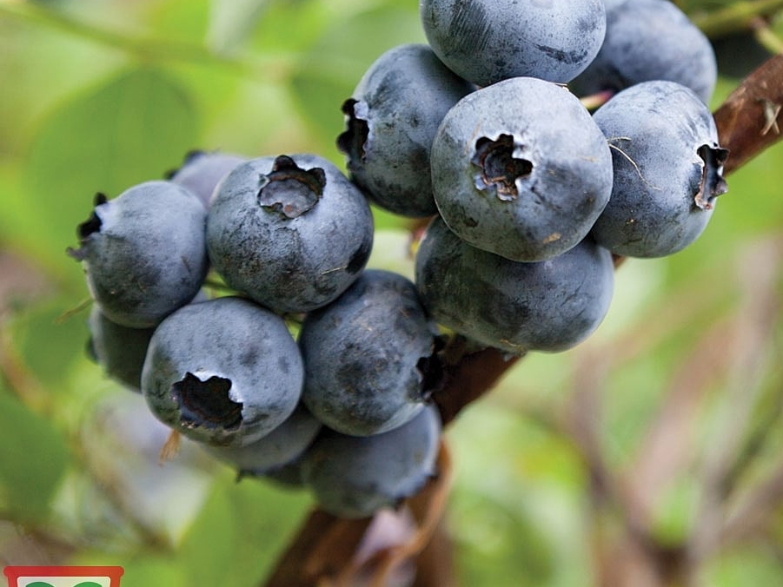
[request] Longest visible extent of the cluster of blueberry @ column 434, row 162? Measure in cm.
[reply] 6
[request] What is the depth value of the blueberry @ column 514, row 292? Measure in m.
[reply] 0.12
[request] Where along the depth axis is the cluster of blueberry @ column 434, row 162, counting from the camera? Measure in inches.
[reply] 5
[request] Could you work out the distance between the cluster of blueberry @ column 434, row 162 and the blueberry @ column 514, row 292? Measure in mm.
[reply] 13
